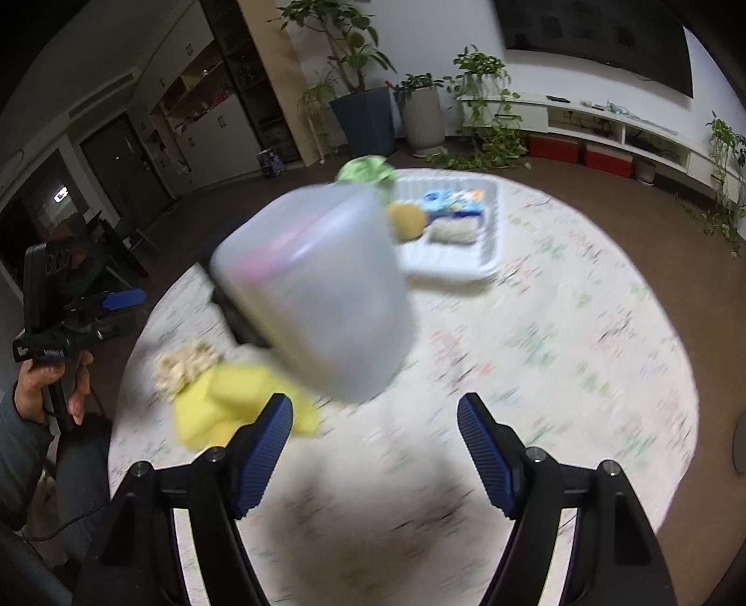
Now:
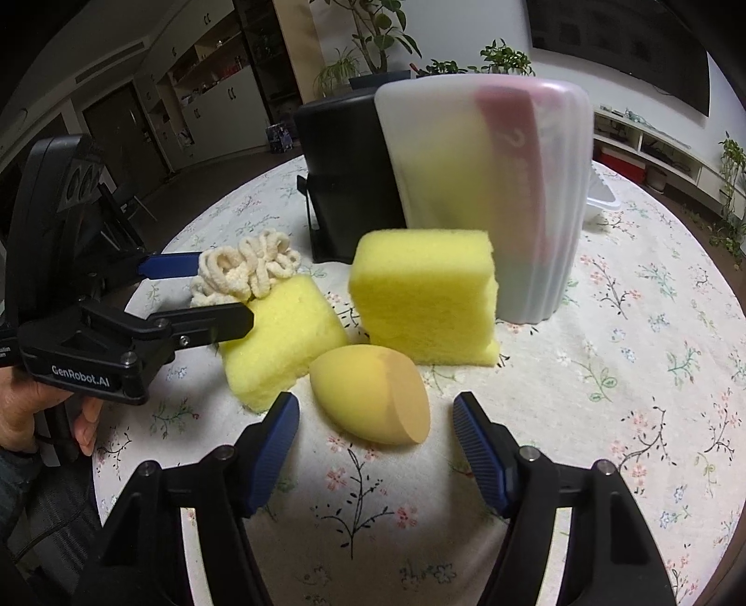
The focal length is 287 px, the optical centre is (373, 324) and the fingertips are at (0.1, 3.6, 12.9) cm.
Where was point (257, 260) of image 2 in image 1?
[186, 361]
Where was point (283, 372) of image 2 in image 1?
[203, 431]
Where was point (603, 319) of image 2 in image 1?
[428, 400]
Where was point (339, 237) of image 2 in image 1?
[245, 329]
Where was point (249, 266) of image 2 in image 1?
[182, 365]
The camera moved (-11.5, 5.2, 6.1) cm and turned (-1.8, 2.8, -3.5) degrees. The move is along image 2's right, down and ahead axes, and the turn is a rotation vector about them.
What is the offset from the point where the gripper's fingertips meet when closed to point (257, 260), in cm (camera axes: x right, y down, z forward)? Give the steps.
Same point in image 1: (186, 361)
Lens distortion: too large to triangulate
Depth ≈ 14.9 cm
Right of the camera ≈ -6.6 cm
Down from the camera ≈ -3.6 cm
From the fingertips = (right, down, depth) − fingertips = (-6.6, -3.6, 14.9) − (0.1, 3.6, 12.9) = (-6.7, -7.2, 2.0) cm
Between the fingers? no
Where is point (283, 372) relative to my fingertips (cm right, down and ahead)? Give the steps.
Same point in image 1: (203, 431)
Lens distortion: too large to triangulate
Depth ≈ 13.4 cm
Right of the camera ≈ -4.4 cm
Down from the camera ≈ 2.4 cm
From the fingertips = (right, down, depth) − fingertips = (-4.4, 2.4, 13.4) − (0.1, 3.6, 12.9) = (-4.5, -1.2, 0.5) cm
Between the fingers? maybe
